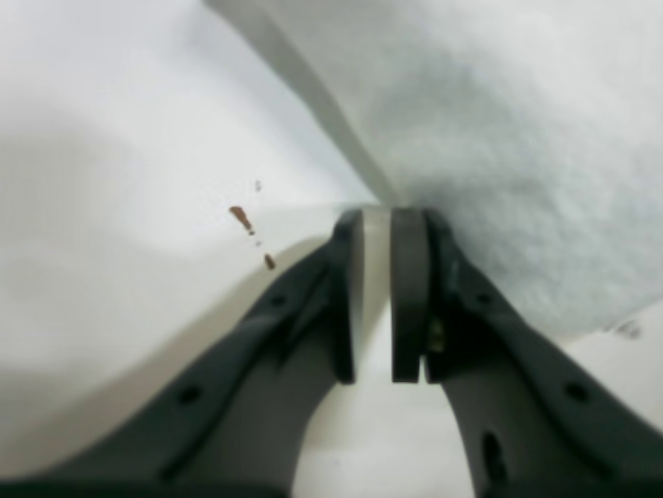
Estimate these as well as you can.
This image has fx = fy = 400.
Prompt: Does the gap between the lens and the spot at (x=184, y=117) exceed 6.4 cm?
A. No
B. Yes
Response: B.

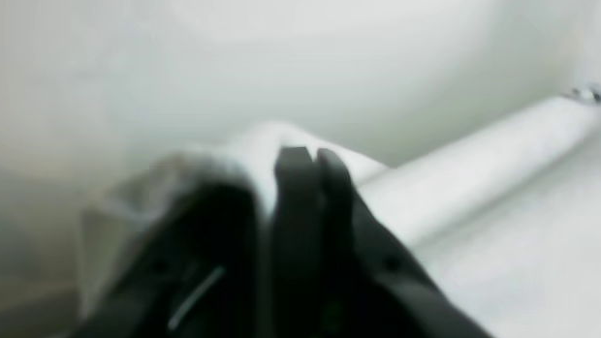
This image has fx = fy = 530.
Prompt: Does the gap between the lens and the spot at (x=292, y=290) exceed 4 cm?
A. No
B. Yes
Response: B.

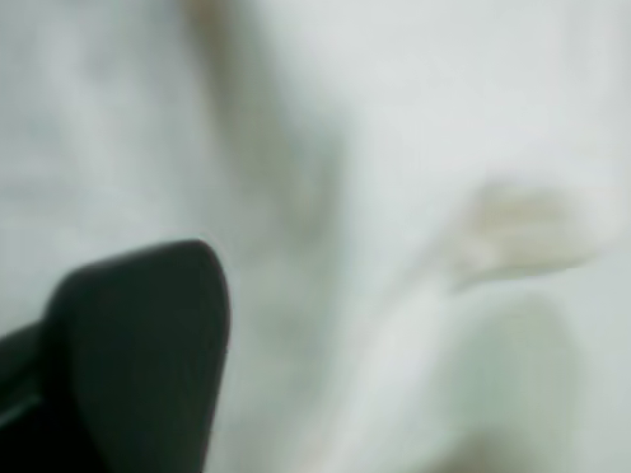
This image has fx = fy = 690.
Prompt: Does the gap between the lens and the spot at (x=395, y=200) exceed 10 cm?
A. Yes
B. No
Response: A.

